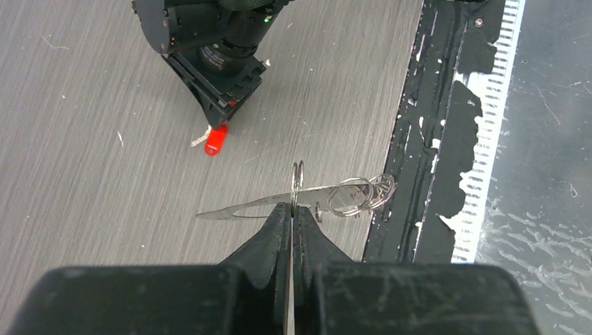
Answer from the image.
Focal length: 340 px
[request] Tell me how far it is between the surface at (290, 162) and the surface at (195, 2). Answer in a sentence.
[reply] The estimated distance from the surface at (195, 2) to the surface at (290, 162) is 0.241 m.
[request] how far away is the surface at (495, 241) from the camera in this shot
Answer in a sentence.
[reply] The surface at (495, 241) is at a depth of 0.403 m.
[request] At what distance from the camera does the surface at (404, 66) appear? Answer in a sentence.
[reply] The camera is separated from the surface at (404, 66) by 0.457 m.
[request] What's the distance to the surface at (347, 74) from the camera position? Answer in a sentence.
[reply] From the viewpoint of this photo, the surface at (347, 74) is 0.465 m away.
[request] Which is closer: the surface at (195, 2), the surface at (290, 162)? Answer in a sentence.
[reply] Of the surface at (195, 2) and the surface at (290, 162), the one in front from the camera's view is the surface at (195, 2).
